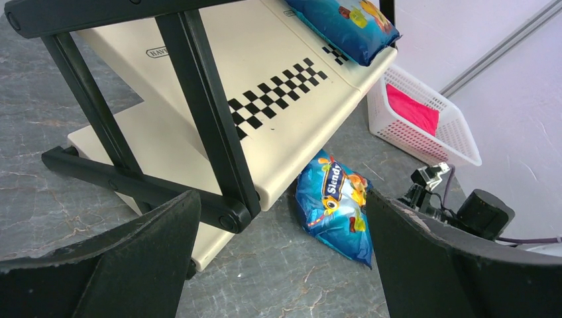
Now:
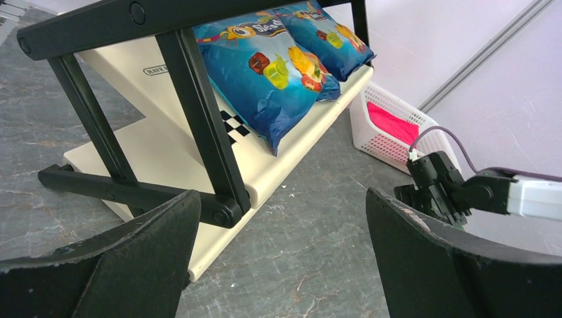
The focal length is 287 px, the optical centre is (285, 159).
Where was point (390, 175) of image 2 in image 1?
[406, 163]
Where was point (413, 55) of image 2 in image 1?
[440, 34]
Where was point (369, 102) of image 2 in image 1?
[388, 84]
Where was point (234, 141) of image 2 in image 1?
[245, 135]
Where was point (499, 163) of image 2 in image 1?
[523, 156]
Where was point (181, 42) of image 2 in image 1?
[185, 26]
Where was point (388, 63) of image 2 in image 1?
[411, 42]
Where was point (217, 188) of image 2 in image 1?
[224, 189]
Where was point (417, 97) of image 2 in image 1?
[439, 80]
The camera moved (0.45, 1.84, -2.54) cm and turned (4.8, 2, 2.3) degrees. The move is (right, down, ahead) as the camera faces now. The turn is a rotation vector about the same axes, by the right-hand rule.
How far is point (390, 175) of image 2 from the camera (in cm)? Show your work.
In image 1: (406, 163)
Lens distortion: small
Corrected for the turn = (406, 163) rotated by (-4.8, -2, -2.3) degrees = (395, 182)
Parallax in y = 182 - 175 = 7 px, too small to triangulate
Depth ≈ 81.7 cm
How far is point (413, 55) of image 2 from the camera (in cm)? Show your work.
In image 1: (440, 34)
Lens distortion: small
Corrected for the turn = (440, 34) rotated by (-4.8, -2, -2.3) degrees = (418, 58)
Parallax in x = 418 - 413 = 5 px, too small to triangulate
Depth ≈ 87.1 cm
